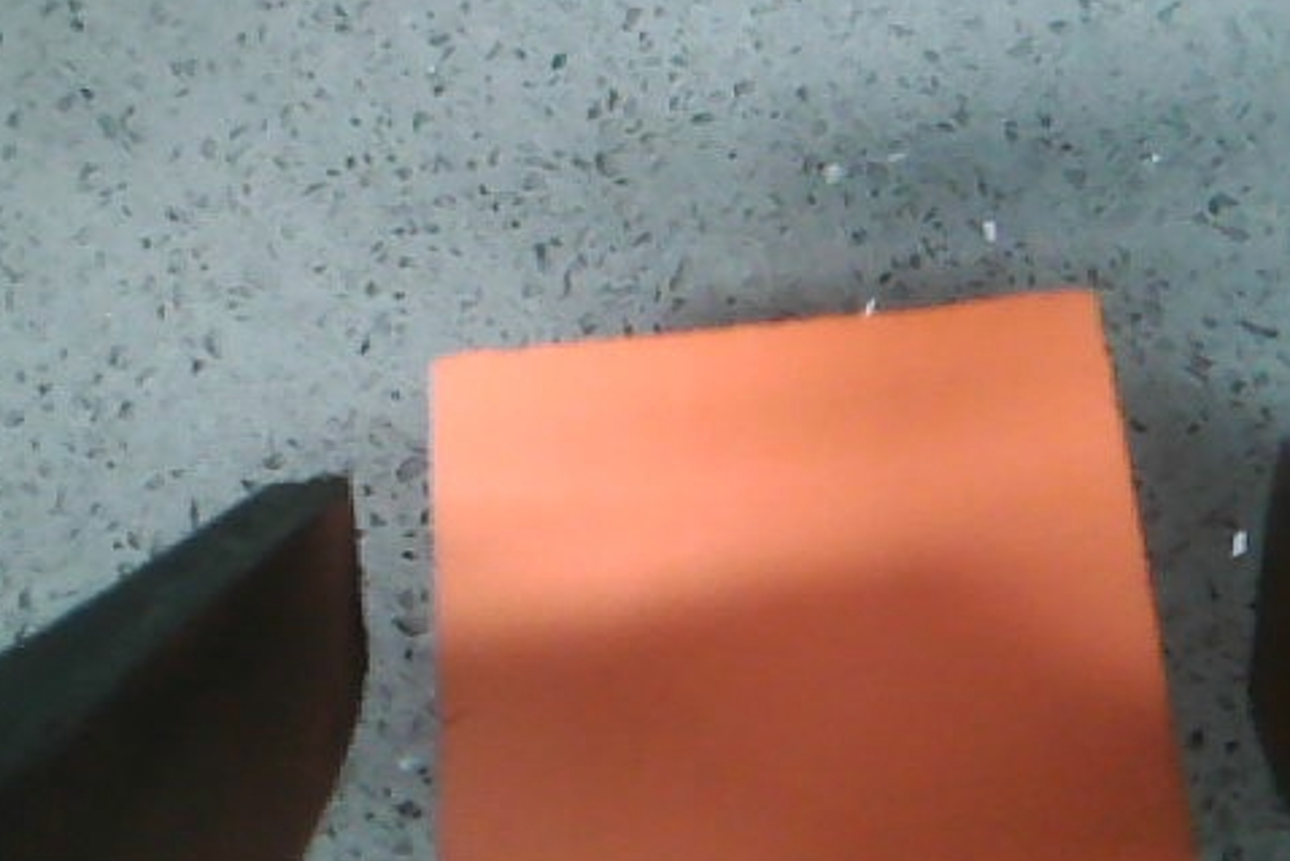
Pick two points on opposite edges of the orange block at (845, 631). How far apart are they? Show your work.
Physical size ≈ 5.9 cm
Edges: (441, 639), (1156, 626)
Size in pixels = √((1156 - 441)² + (639 - 626)²) = 715 px
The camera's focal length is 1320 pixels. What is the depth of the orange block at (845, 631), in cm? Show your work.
Depth = focal length × physical size / size in pixels = 1320 × 5.9 / 715 = 10.9 cm
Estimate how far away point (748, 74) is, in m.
0.191
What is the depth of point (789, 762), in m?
0.107
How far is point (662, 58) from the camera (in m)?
0.192
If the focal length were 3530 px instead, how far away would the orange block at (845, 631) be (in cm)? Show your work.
Depth = focal length × physical size / size in pixels = 3530 × 5.9 / 715 = 29.1 cm
